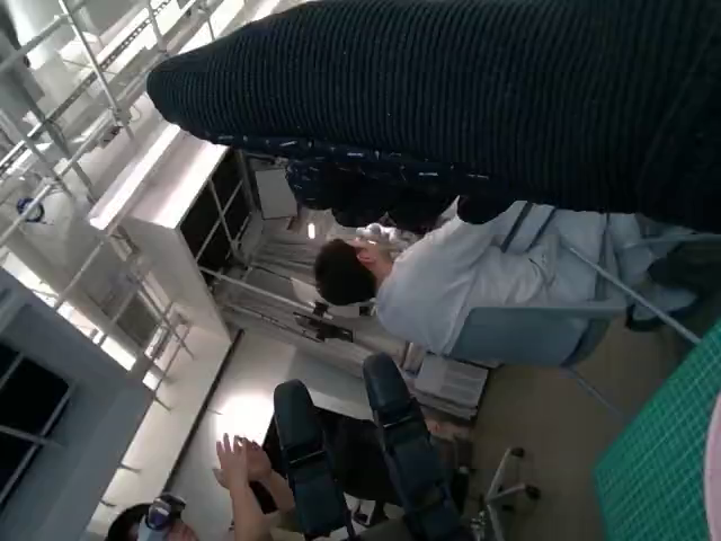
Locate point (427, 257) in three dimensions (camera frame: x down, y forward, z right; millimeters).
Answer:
(-34, 1356, 204)

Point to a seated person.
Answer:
(451, 282)

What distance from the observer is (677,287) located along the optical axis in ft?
4.92

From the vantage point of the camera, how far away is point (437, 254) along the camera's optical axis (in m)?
1.34

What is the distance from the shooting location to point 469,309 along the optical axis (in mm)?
1303

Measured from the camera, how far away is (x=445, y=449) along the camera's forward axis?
2.79m

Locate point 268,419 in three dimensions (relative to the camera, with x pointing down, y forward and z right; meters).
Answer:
(1.465, 4.387, -0.879)

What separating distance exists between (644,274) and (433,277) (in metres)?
0.71

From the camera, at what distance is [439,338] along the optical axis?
4.560 ft

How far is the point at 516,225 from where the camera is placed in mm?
1431

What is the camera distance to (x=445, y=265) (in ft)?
4.40

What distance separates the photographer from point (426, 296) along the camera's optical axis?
1.36 meters
